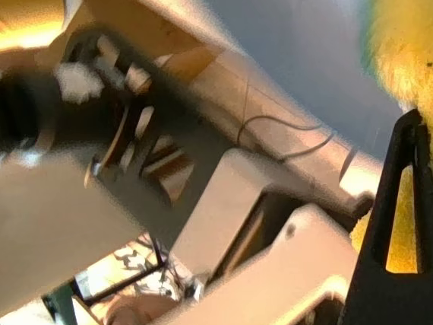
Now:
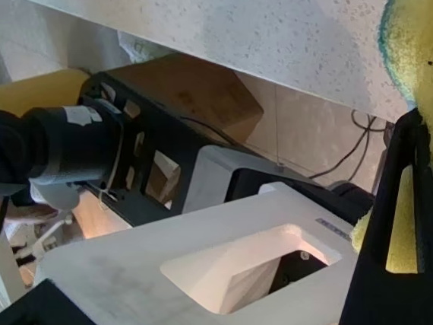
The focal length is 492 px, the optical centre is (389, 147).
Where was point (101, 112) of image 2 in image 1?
[101, 78]
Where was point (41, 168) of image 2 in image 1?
[32, 141]
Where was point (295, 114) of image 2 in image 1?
hidden
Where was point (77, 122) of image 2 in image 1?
[74, 92]
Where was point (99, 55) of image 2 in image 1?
out of view
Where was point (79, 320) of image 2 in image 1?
out of view
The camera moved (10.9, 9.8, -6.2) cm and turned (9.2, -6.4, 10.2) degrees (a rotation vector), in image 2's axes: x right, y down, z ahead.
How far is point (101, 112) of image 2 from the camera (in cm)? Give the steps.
In image 1: (101, 78)
Lens distortion: small
Corrected for the turn = (101, 78) rotated by (-9.2, 6.4, -10.2) degrees = (170, 203)
Shift in y = 203 - 112 = 91 px
Pixels from centre = 203 - 147 = 56 px
Depth = (focal length * move down - pixels from centre * move ahead) / shift = (492 * 9.8 - 56 * (-6.2)) / 91 = (4821.6 - (-347.2)) / 91 = 5168.8 / 91 = 56.8 cm
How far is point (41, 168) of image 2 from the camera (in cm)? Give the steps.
In image 1: (32, 141)
Lens distortion: too large to triangulate
Estimated depth ~ 51.4 cm
